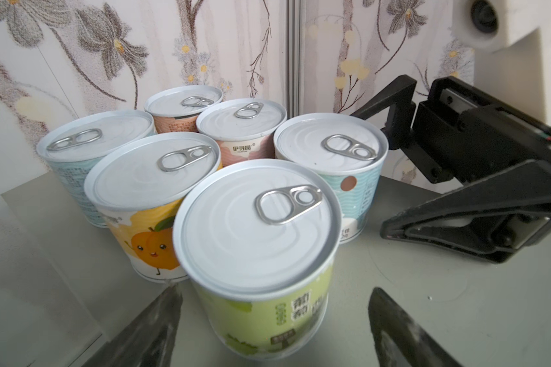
Input: How far forward is the green-label tin @ (256, 234), measured from the fingertips along where the gripper points?
Output: 0.009 metres
Input: Tell me the sideways distance I'd have to cover to line up with the green-label tin @ (256, 234).
Output: left by 0.007 metres
